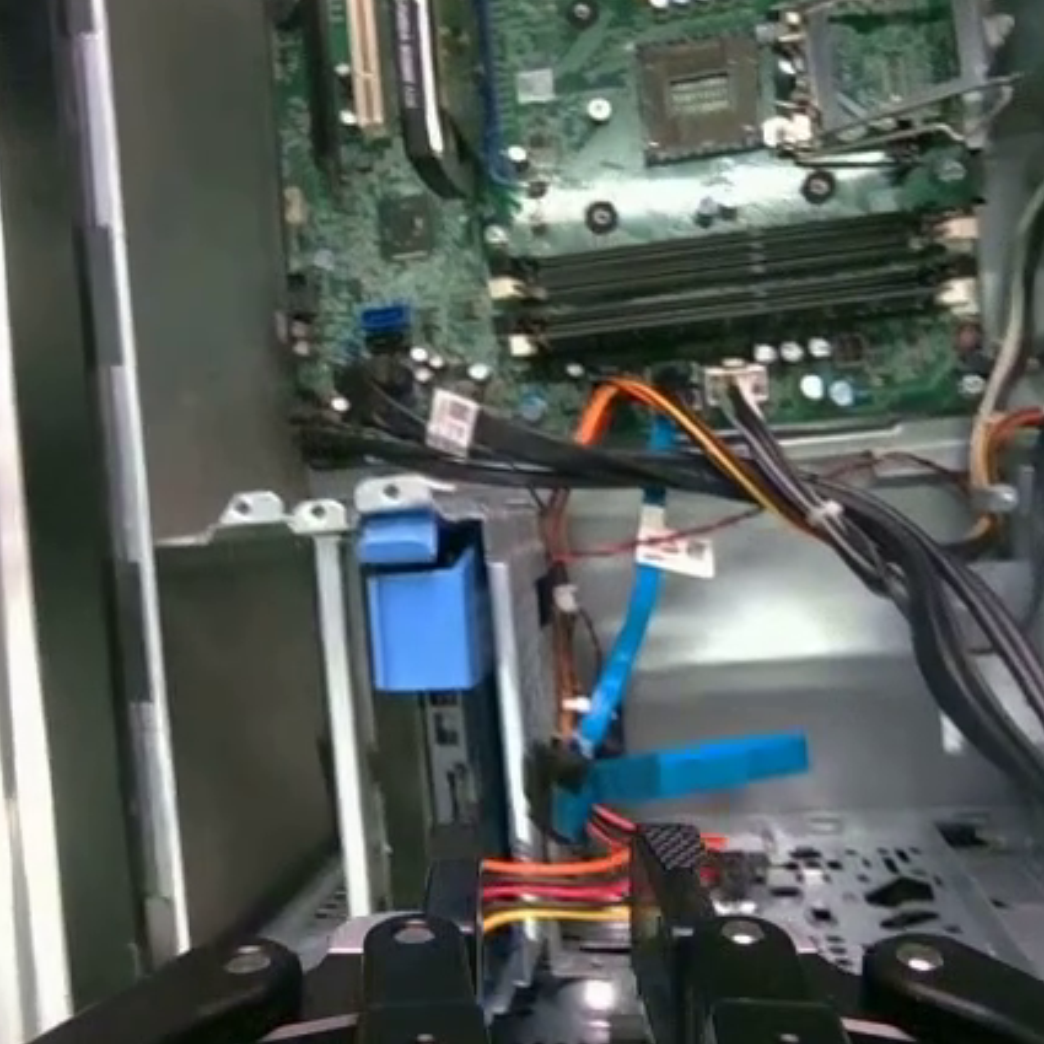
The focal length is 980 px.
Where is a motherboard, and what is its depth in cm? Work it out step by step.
Pixel: (605, 133)
Opposite edges: (281, 162), (976, 162)
Size in the image = 976 - 281 = 695 px
Actual size: about 24.9 cm
Depth = focal length * actual size / size in the image = 980 * 24.9 / 695 = 35.1 cm
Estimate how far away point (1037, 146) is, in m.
0.330
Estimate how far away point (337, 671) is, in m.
0.225
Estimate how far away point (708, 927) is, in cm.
12.0
